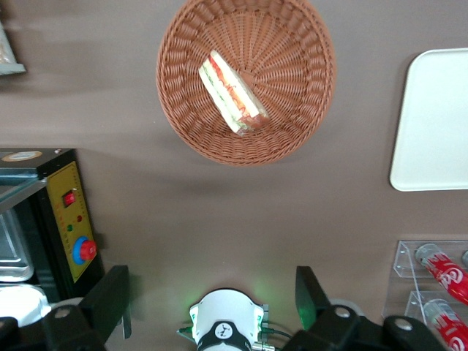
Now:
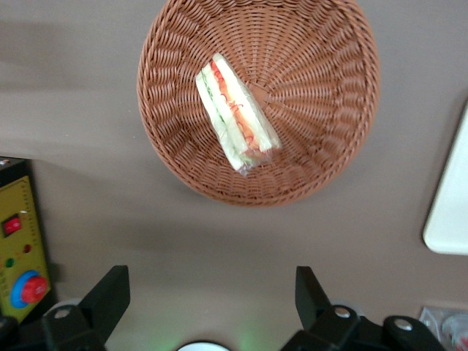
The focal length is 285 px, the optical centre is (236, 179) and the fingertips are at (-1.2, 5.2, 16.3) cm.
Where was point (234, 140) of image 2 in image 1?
[231, 112]
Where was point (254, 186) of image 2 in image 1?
[251, 150]
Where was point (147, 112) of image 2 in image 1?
[165, 99]
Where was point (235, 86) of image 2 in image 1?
[229, 73]
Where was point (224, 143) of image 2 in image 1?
[224, 115]
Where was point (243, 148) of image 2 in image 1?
[238, 116]
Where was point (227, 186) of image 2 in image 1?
[230, 152]
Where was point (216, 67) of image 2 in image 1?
[214, 61]
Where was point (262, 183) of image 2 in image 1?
[257, 147]
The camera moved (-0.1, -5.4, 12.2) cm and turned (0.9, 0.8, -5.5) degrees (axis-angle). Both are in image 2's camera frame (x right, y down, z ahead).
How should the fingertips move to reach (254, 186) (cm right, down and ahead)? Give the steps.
Same point in image 1: (251, 150)
Lens distortion: small
Corrected for the turn = (251, 150) rotated by (-0.9, -0.8, 5.5) degrees = (249, 156)
Disparity in y = 156 - 186 = -30 px
Pixels from centre = 156 - 179 = -23 px
Depth = (focal length × move down - pixels from centre × move ahead) / disparity = (285 × (-5.4) - (-23) × 12.2) / (-30) = (-1539 - (-280.6)) / (-30) = -1258.4 / (-30) = 41.9 cm
Right of the camera ≈ 2.8 cm
Down from the camera ≈ 1.1 cm
Offset = (right, down, depth) - fingertips = (2.8, 1.1, 41.9) - (-1.2, 5.2, 16.3) = (4.0, -4.1, 25.6) cm
Is that point where the fingertips would close? no
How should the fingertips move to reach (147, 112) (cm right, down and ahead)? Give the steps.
Same point in image 1: (165, 99)
Lens distortion: small
Corrected for the turn = (165, 99) rotated by (-0.9, -0.8, 5.5) degrees = (169, 97)
Disparity in x = 169 - 147 = 22 px
Pixels from centre = 169 - 236 = -67 px
Depth = (focal length × move right - pixels from centre × move ahead) / disparity = (285 × (-0.1) - (-67) × 12.2) / 22 = (-28.5 - (-817.4)) / 22 = 788.9 / 22 = 35.9 cm
Right of the camera = (x - centre x) × depth / focal length = (147 - 236) × 35.9 / 285 = -11.2 cm
Down from the camera = (y - centre y) × depth / focal length = (112 - 179) × 35.9 / 285 = -8.4 cm
Offset = (right, down, depth) - fingertips = (-11.2, -8.4, 35.9) - (-1.2, 5.2, 16.3) = (-10.0, -13.6, 19.6) cm
Is that point where the fingertips would close? no
